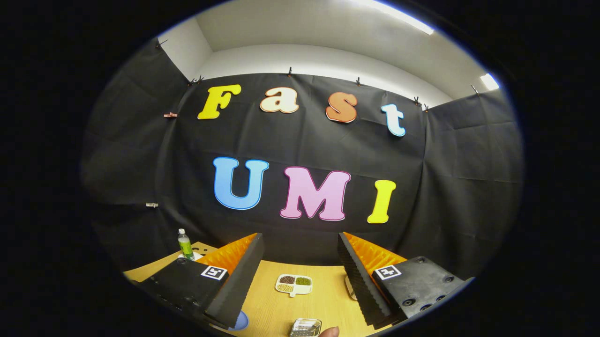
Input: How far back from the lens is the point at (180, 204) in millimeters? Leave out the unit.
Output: 763
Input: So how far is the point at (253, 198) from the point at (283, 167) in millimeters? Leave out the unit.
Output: 249
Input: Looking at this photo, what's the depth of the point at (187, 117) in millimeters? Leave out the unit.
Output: 749
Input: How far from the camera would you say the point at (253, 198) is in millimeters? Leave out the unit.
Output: 774
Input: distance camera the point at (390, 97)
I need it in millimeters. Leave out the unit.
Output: 784
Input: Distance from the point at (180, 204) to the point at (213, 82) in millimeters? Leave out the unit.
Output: 996
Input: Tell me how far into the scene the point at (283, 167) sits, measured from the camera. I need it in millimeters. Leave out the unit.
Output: 774
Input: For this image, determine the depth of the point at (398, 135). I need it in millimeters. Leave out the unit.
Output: 788
